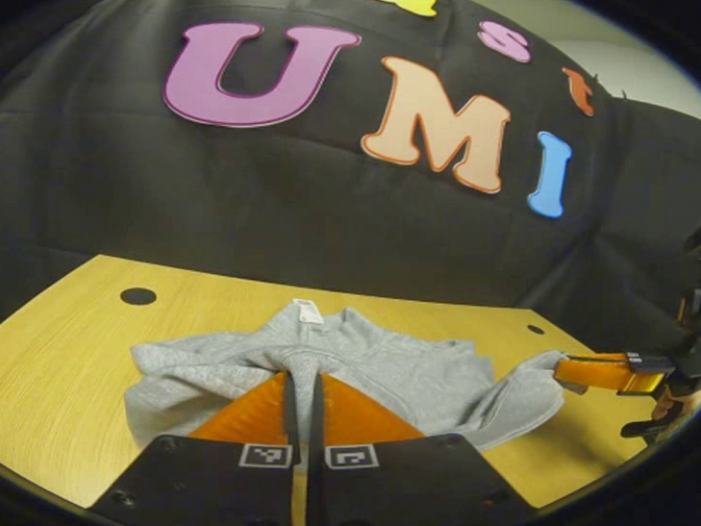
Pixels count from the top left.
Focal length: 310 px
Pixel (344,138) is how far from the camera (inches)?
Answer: 19.1
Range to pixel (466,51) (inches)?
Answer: 19.0
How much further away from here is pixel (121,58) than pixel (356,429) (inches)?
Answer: 7.7
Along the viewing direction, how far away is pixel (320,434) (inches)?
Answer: 3.4
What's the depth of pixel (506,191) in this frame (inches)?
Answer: 25.2
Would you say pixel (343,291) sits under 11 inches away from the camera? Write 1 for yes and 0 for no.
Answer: 0
